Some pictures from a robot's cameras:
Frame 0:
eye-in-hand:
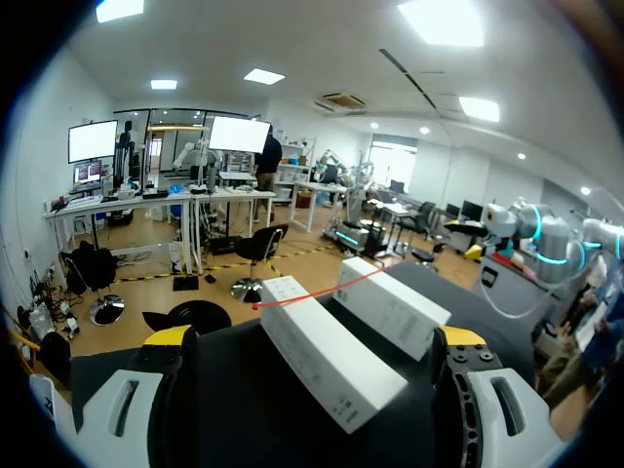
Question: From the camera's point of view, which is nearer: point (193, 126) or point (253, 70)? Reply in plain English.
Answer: I'd say point (253, 70).

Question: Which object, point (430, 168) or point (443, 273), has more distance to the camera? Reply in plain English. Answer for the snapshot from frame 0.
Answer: I'd go with point (430, 168).

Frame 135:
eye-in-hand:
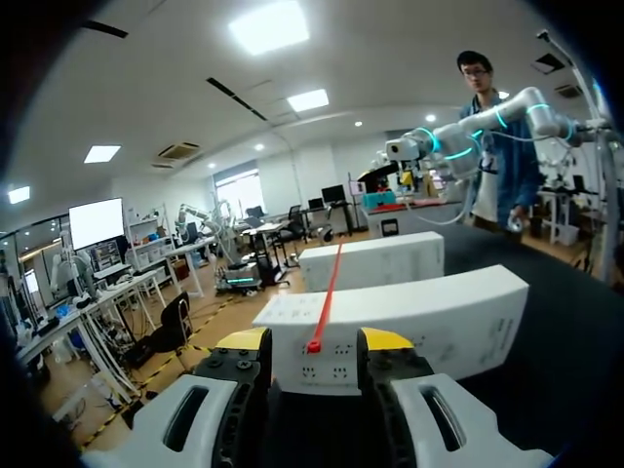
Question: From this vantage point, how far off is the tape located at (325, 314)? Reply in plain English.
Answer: The depth is 0.17m.

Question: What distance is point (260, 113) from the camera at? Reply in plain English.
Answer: I'd say 2.87m.

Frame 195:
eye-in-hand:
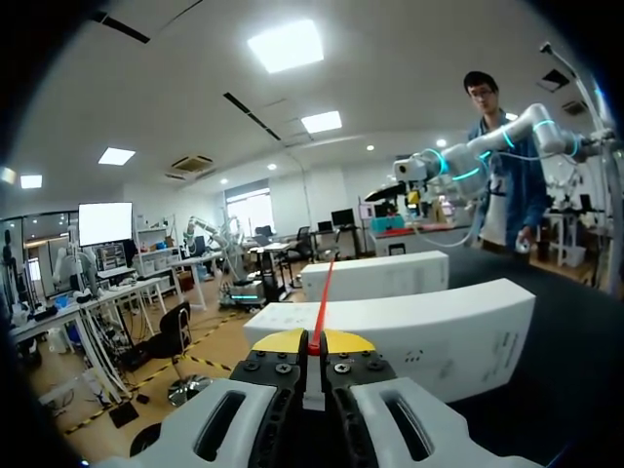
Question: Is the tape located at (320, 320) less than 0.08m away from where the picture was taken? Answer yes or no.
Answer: no

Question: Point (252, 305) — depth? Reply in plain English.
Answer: 2.52m, roughly.

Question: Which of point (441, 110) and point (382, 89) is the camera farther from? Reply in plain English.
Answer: Point (441, 110) is further.

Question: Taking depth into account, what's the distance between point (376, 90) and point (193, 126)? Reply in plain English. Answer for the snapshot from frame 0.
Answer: About 4.63m.

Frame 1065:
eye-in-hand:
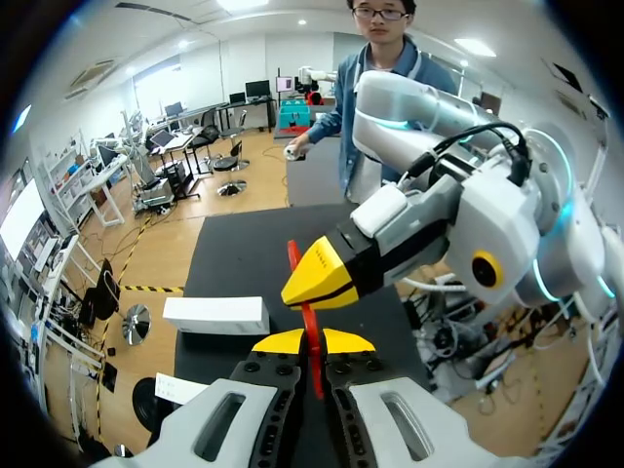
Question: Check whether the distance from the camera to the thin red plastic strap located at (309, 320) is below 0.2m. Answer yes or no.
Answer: yes

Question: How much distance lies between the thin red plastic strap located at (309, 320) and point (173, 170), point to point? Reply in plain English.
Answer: Approximately 2.79m.

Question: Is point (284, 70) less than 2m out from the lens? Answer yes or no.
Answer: no

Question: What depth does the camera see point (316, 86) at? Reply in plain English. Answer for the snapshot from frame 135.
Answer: I'd estimate 2.37m.

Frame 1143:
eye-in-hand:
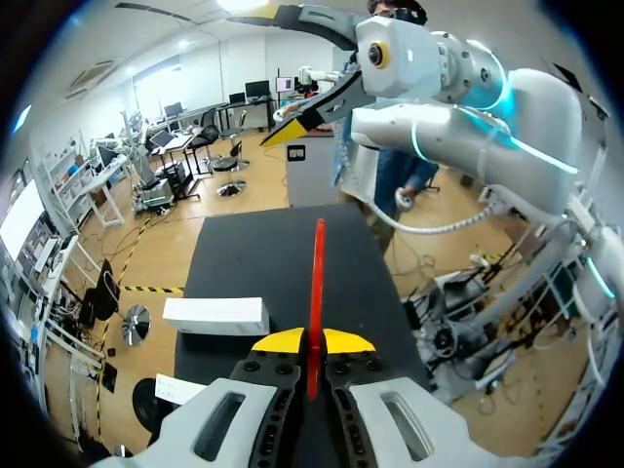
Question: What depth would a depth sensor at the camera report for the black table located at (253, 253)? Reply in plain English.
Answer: The depth is 0.70m.

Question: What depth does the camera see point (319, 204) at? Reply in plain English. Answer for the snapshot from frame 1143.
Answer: Somewhere near 2.10m.

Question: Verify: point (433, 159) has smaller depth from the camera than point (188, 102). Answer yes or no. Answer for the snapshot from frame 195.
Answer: yes

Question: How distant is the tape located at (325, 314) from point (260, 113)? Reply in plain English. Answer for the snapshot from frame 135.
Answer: 3.60m

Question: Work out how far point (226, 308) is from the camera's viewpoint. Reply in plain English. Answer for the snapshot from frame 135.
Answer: Roughly 2.17m from the viewpoint.

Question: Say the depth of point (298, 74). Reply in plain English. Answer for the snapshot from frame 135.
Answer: It's about 1.98m away.

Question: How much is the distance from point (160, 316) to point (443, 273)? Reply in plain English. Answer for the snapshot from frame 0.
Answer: Straight line: 3.42m.

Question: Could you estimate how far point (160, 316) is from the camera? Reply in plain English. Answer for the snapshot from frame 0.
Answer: Around 0.46m.

